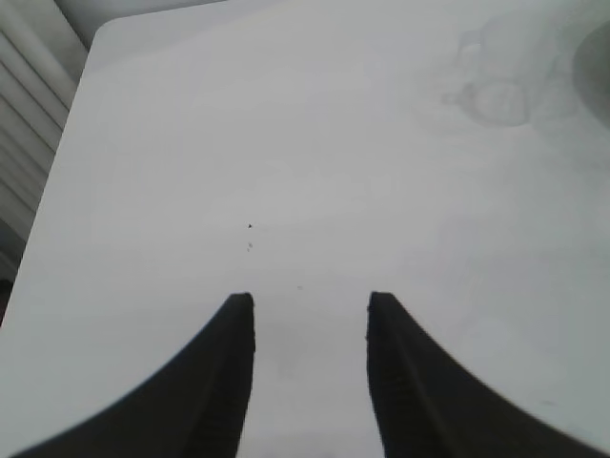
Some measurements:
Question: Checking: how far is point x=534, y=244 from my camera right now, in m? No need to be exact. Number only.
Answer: 0.37

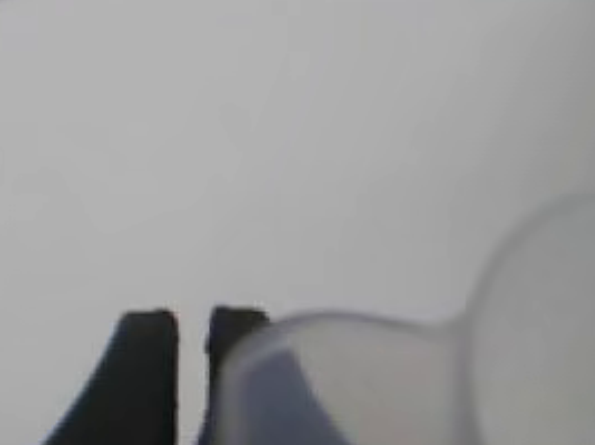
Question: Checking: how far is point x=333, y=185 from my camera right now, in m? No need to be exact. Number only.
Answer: 0.26

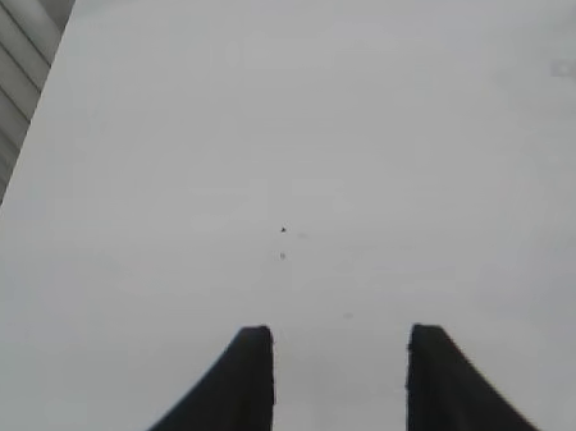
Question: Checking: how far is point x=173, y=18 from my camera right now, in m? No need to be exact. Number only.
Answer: 0.57

